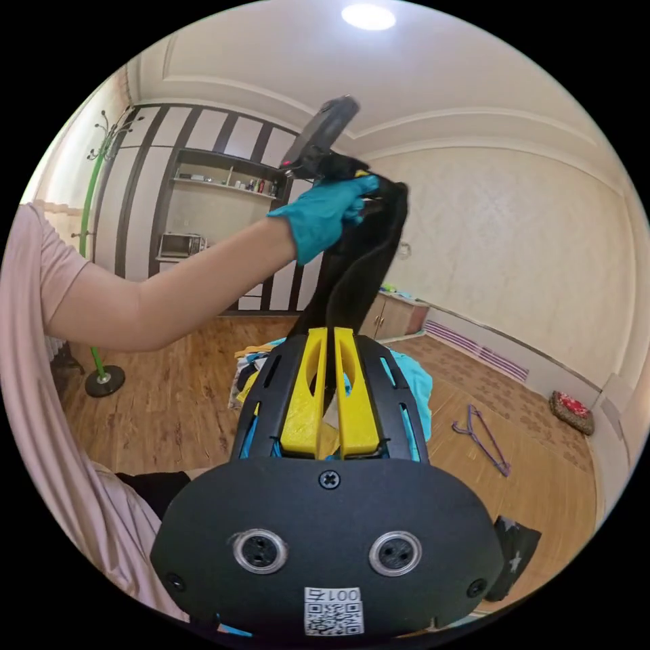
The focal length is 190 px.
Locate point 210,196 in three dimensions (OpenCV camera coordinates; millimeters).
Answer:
(-1848, -2113, 2239)

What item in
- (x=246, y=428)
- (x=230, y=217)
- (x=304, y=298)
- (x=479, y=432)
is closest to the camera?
(x=246, y=428)

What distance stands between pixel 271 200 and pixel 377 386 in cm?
371.3

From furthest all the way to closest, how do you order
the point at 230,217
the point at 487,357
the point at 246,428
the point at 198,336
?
the point at 230,217, the point at 198,336, the point at 487,357, the point at 246,428

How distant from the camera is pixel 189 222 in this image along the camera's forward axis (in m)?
2.239

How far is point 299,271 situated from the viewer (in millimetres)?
3323

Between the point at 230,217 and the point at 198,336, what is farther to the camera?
the point at 230,217

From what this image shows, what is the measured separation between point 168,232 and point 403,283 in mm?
3544

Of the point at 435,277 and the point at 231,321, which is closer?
the point at 435,277

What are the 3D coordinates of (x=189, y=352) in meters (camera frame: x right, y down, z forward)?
(-1.512, 0.247, 1.765)

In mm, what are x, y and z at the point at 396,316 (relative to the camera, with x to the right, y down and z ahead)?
(809, -157, 2130)

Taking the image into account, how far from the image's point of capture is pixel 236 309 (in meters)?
2.984

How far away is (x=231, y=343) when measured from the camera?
2202 millimetres

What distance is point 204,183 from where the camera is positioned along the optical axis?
2.000 metres

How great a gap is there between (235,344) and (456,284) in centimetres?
281.4

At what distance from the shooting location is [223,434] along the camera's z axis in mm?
1030

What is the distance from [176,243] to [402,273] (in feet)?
10.977

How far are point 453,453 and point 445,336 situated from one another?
71.74 inches

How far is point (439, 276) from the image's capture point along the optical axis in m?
2.105

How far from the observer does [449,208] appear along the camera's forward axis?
6.108 ft

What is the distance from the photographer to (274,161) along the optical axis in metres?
2.226

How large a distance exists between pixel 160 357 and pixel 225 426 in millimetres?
1163

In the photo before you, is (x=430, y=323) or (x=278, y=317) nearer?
(x=430, y=323)
